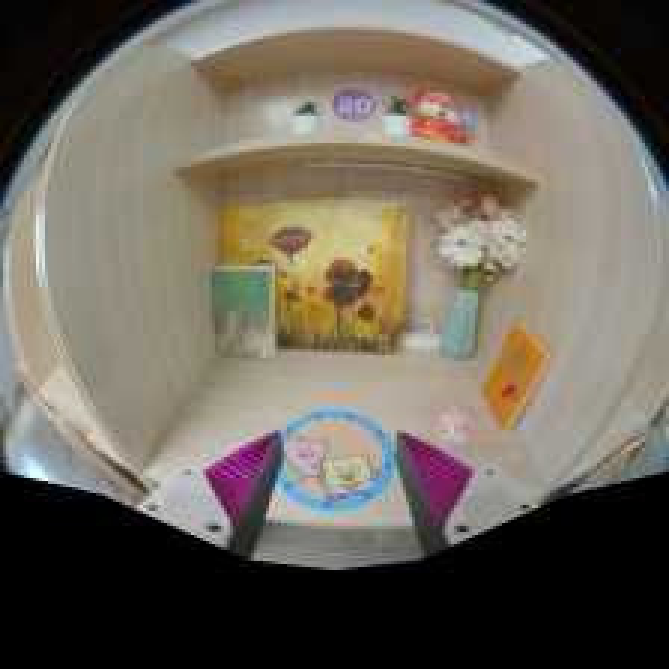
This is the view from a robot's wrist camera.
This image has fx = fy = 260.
Of the orange card seen at (515,374) and the light blue vase seen at (464,321), the one in front from the camera's view is the orange card.
Between the surface at (467,252) and the small plant seen at (306,114), the more distant from the lens is the surface at (467,252).
The estimated distance from the desk seen at (389,395) to the small plant seen at (306,114) is 61.0 cm.
From the viewpoint of this photo, the round blue-rimmed mat seen at (338,467) is 39.7 cm away.
Depth comparison of the desk seen at (389,395) and the surface at (344,144): the farther is the desk seen at (389,395).
The surface at (344,452) is at a depth of 42.7 cm.
The distance from the camera to the surface at (168,443) is 41.0 cm.
Measured from the camera, the surface at (333,168) is 57.8 cm away.
